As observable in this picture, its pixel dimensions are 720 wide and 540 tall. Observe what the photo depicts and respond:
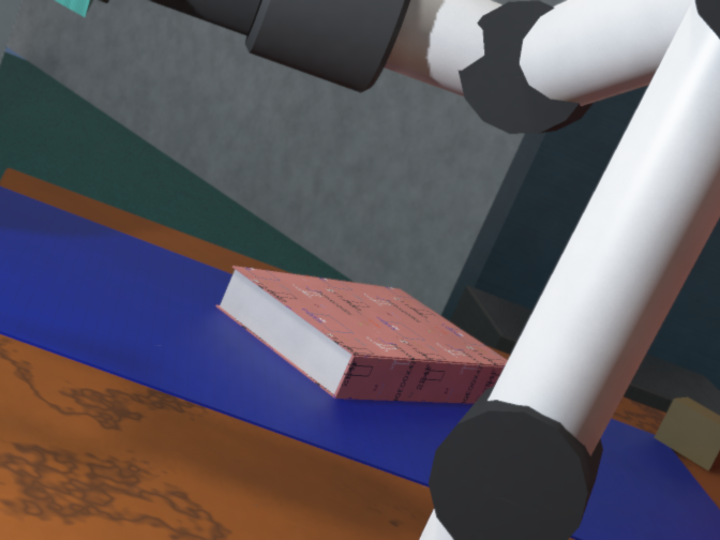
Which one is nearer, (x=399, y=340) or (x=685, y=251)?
(x=685, y=251)

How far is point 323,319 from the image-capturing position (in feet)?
2.793

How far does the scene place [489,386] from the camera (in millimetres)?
930

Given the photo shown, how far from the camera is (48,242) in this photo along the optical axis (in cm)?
86.9

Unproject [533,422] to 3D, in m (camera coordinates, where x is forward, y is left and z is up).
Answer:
(0.486, -0.063, -0.056)

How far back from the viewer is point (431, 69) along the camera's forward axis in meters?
0.597

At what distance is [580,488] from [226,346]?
375 mm

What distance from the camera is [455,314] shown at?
262.2cm

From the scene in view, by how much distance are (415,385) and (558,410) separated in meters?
0.376

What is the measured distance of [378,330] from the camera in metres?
0.883

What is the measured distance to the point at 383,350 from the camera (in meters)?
0.841

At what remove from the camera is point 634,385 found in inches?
95.17

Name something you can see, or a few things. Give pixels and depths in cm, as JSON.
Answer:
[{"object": "block", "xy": [698, 433], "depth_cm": 102.4}, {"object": "book", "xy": [361, 338], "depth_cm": 84.9}]

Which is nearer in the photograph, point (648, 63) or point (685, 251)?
point (685, 251)

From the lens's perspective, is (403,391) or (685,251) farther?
(403,391)

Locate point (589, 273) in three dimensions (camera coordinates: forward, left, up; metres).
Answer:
(0.486, -0.084, -0.001)

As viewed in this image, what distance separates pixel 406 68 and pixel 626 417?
55.5cm
